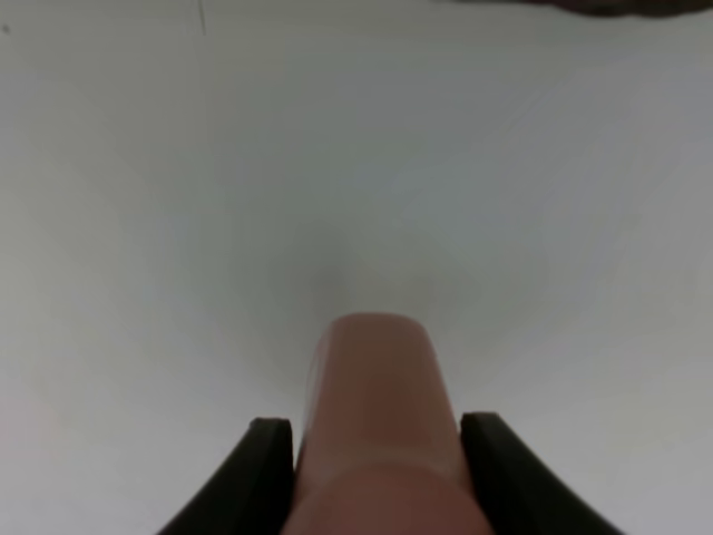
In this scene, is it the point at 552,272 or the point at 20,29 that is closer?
the point at 20,29

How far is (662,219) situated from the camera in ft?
0.63

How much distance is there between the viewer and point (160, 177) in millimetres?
175

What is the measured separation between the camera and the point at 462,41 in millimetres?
177

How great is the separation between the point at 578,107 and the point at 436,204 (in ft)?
0.15

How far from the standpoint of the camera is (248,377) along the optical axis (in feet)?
0.61

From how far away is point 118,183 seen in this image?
174 mm

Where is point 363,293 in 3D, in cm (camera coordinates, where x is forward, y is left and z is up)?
(18.6, -0.2, -0.8)

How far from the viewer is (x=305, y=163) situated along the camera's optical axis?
0.18 m

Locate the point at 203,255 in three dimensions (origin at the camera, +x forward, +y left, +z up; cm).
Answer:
(18.0, 4.1, 0.2)

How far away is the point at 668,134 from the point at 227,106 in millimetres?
119

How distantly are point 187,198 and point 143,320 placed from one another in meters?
0.04

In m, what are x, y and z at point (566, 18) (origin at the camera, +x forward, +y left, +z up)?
(0.178, -0.055, 0.064)

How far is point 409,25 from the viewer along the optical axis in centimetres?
17.5

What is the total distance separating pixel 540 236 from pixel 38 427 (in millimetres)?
146

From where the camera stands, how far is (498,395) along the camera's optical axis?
195 mm

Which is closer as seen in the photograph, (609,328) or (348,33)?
(348,33)

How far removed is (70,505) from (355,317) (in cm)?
9.4

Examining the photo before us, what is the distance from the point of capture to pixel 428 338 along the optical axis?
19.0cm
